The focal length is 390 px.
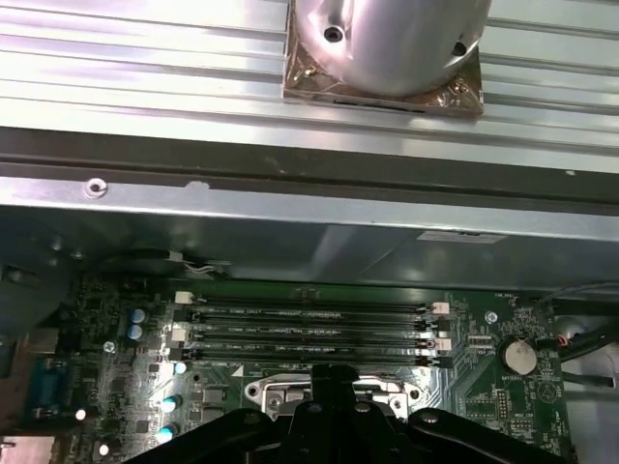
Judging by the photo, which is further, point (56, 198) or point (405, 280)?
point (405, 280)

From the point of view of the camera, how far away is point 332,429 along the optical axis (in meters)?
0.10

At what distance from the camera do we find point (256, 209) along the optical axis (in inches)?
3.52

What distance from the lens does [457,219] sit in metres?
0.09

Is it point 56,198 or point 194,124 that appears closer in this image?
point 56,198

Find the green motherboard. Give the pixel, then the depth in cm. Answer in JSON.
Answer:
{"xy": [106, 319], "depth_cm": 22.0}

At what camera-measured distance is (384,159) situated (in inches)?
3.67

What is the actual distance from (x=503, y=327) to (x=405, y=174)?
192 millimetres

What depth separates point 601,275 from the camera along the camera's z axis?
19.7cm

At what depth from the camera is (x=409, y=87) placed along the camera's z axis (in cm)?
28.8

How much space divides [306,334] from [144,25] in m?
0.27

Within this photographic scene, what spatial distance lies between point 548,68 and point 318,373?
0.34 m

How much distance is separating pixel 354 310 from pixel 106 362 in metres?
0.14

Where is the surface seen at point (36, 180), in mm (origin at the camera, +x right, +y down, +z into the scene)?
(-62, -13, 87)

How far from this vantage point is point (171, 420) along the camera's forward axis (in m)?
0.21

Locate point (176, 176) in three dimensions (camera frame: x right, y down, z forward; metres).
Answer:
(-0.031, -0.014, 0.090)

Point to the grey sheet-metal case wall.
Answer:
[242, 246]

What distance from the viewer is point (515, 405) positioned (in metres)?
0.23

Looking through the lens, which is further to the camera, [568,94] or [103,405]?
[568,94]
